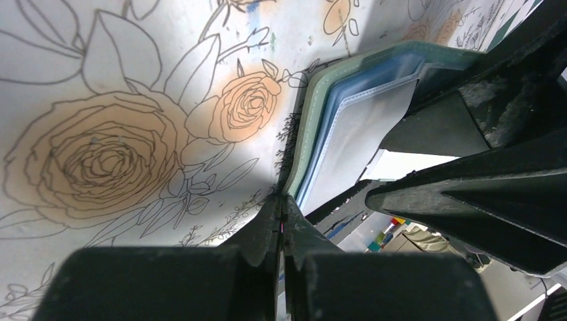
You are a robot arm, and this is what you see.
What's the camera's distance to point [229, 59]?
3.0 inches
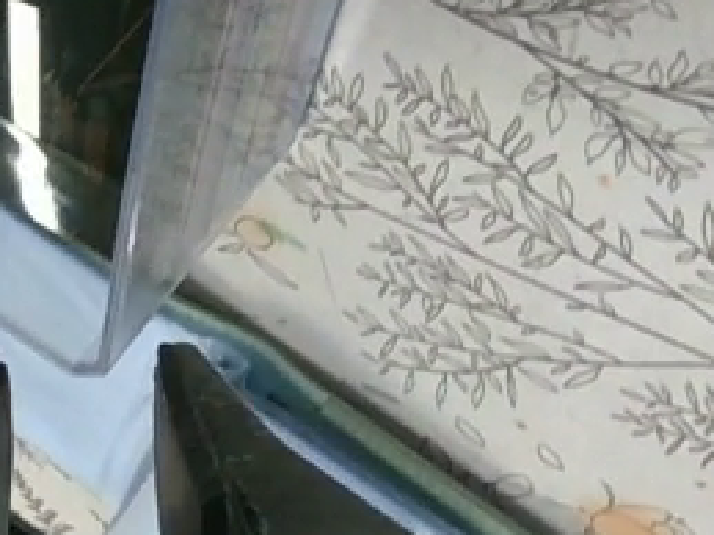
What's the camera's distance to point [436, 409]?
9.7 inches
